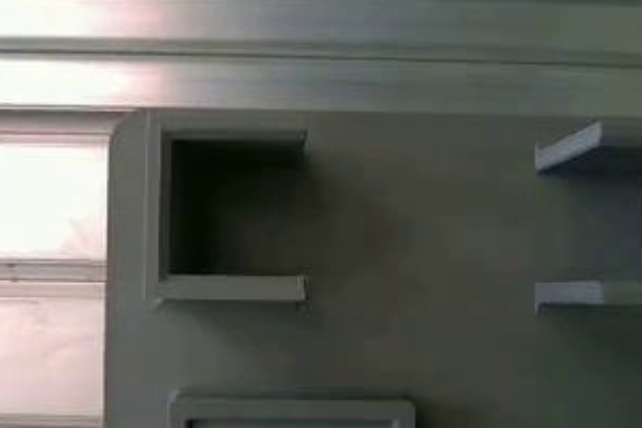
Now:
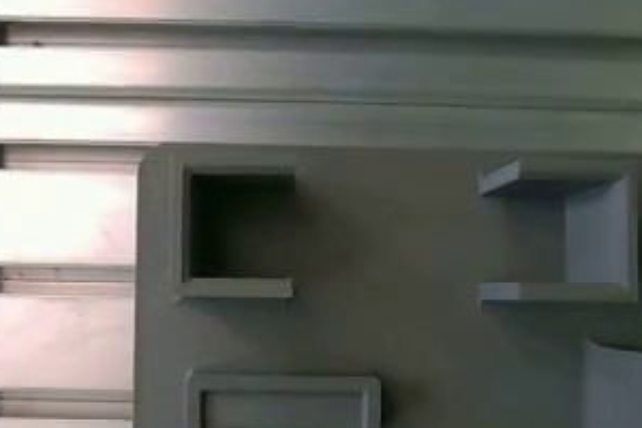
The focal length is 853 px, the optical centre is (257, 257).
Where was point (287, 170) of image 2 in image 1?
[294, 138]
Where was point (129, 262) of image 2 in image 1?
[99, 255]
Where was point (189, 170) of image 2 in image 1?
[172, 139]
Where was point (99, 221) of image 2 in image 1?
[62, 205]
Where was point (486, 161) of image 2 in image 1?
[545, 129]
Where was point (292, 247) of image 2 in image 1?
[301, 237]
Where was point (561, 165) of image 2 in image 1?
out of view
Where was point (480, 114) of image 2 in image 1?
[534, 73]
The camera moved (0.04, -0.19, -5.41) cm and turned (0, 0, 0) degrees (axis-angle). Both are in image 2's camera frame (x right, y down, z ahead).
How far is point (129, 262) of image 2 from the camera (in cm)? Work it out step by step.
Same point in image 1: (99, 255)
Lens distortion: small
Without the rotation = (99, 255) rotated by (0, 0, 0) degrees = (99, 255)
Disparity in x = 99 - 129 = -30 px
Pixels from centre = 99 - 257 = -158 px
Depth = (focal length × move right - pixels from centre × move ahead) / disparity = (853 × 0.04 - (-158) × (-5.41)) / (-30) = (34.12 - 854.78) / (-30) = -820.66 / (-30) = 27.4 cm
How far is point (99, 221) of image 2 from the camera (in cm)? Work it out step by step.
Same point in image 1: (62, 205)
Lens distortion: small
Without the rotation = (62, 205) rotated by (0, 0, 0) degrees = (62, 205)
Disparity in x = 62 - 99 = -37 px
Pixels from centre = 62 - 257 = -195 px
Depth = (focal length × move right - pixels from centre × move ahead) / disparity = (853 × 0.04 - (-195) × (-5.41)) / (-37) = (34.12 - 1054.95) / (-37) = -1020.83 / (-37) = 27.6 cm
